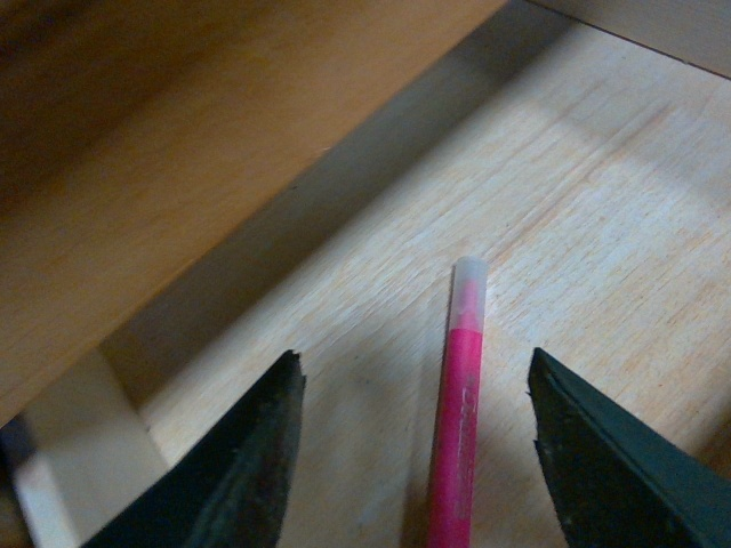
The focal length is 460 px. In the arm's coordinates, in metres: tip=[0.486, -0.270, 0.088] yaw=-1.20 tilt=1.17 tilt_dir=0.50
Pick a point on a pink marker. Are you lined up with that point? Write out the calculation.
Pink marker: pixel (452, 467)
Spot straight below the gripper: (451, 463)
Offset right in the image ≈ 0.001 m
Offset up in the image ≈ -0.001 m
Image right, in the arm's axes = (cos(yaw), sin(yaw)) = (cos(-1.20), sin(-1.20)) = (0.362, -0.932)
Image up, in the arm's axes = (-sin(yaw), cos(yaw)) = (0.932, 0.362)
Move = offset right × image right + offset up × image up = 0.001 × (0.362, -0.932) + (-0.001) × (0.932, 0.362) = (-0.001, -0.001) m
Target = tip + move = (0.486, -0.270) + (-0.001, -0.001) = (0.485, -0.271) m
Distance to move = √((-0.001)² + (-0.001)²) = 0.001 m
Lined up (within 0.02 m)? 0.001 < 0.02, so yes
